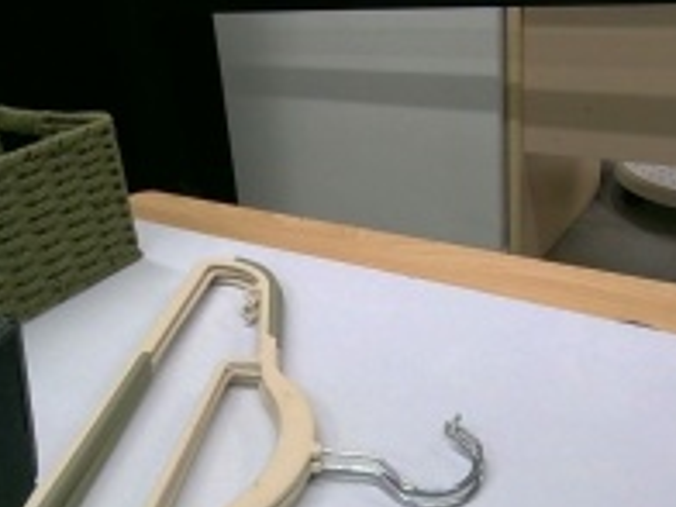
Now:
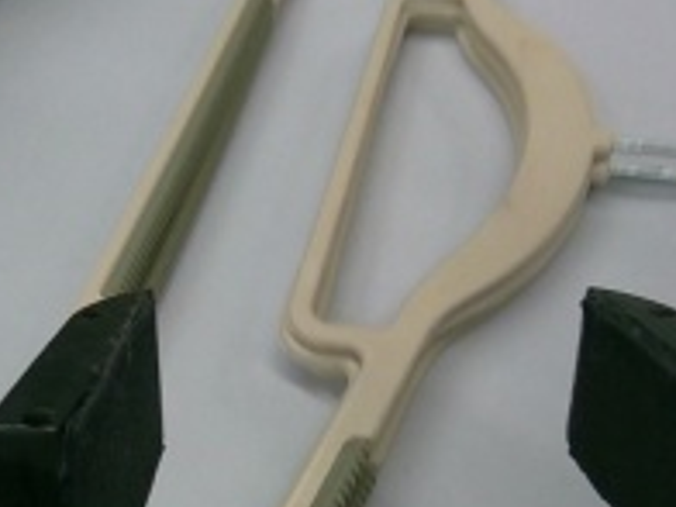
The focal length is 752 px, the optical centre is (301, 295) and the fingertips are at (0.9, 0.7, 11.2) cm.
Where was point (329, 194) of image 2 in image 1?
[162, 479]
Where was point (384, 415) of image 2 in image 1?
out of view
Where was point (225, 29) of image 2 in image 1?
[117, 382]
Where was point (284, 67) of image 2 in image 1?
[152, 404]
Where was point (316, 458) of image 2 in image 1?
out of view
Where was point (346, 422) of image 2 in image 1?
out of view
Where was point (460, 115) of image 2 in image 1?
[252, 435]
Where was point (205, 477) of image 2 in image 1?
out of view
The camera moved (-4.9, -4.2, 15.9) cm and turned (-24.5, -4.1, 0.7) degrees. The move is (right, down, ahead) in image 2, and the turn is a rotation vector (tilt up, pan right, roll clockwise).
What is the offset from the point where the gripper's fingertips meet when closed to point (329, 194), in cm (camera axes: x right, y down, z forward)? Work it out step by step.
Match in image 1: (162, 479)
Lens distortion: small
With the camera's turn undone = (162, 479) rotated by (24.5, 4.1, -0.7) degrees = (219, 153)
Shift in x = 219 − 329 = -110 px
Pixels from centre = 219 − 301 = -82 px
Depth = (focal length × move right − pixels from centre × move ahead) / shift = (752 × (-4.9) − (-82) × 15.9) / (-110) = (-3684.8 − (-1303.8)) / (-110) = -2381 / (-110) = 21.6 cm
Right of the camera = (x − centre x) × depth / focal length = (329 − 301) × 21.6 / 752 = 0.8 cm
Down from the camera = (y − centre y) × depth / focal length = (194 − 295) × 21.6 / 752 = -2.9 cm
From the fingertips = (right, down, depth) − fingertips = (0.8, -2.9, 21.6) − (0.9, 0.7, 11.2) = (-0.1, -3.6, 10.4) cm
Between the fingers? no
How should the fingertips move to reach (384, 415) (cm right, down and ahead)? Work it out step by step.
Match in image 1: out of view, so can't triangulate
Estimated depth ≈ 17.5 cm
Right of the camera = (x − centre x) × depth / focal length = (384 − 301) × 17.5 / 752 = 1.9 cm
Down from the camera = (y − centre y) × depth / focal length = (415 − 295) × 17.5 / 752 = 2.8 cm
From the fingertips = (right, down, depth) − fingertips = (1.9, 2.8, 17.5) − (0.9, 0.7, 11.2) = (1.0, 2.1, 6.3) cm
Between the fingers? no
